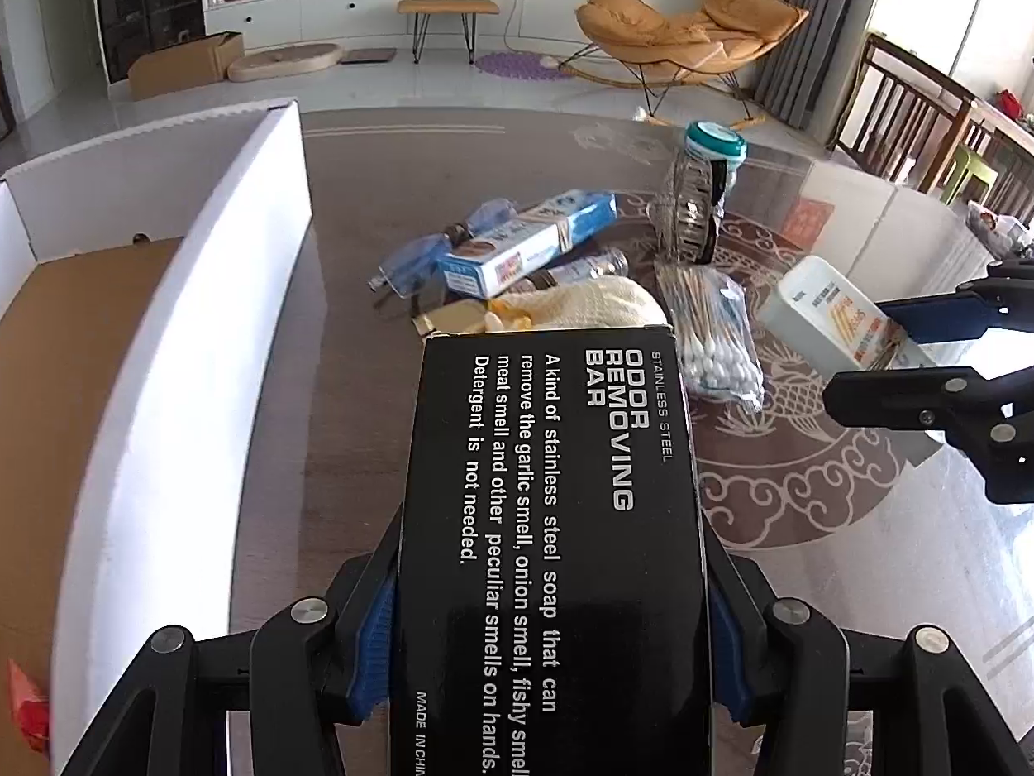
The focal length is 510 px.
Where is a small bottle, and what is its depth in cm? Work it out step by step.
Location: (610, 261)
Opposite edges: (522, 278), (627, 260)
Apparent span = √((627 − 522)² + (278 − 260)²) = 107 px
Real span ≈ 7.2 cm
Depth = focal length × real span ÷ apparent span = 510 × 7.2 ÷ 107 = 34.3 cm
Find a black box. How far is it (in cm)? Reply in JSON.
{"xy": [550, 624], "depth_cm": 8.4}
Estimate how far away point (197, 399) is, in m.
0.17
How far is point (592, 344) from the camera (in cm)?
11.4
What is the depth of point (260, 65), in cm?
189.6
